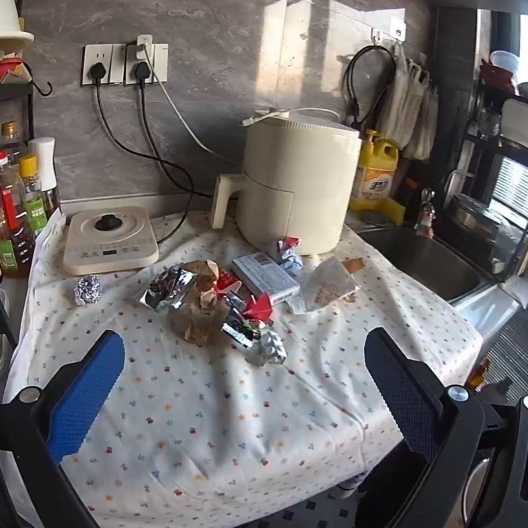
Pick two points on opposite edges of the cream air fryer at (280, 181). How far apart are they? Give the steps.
Physical size ≈ 21.0 cm
Edges: (242, 172), (348, 197)
Size in pixels = √((348 - 242)² + (197 - 172)²) = 109 px
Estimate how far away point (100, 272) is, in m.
0.46
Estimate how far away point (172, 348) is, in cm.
36.0
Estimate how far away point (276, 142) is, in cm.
48.2
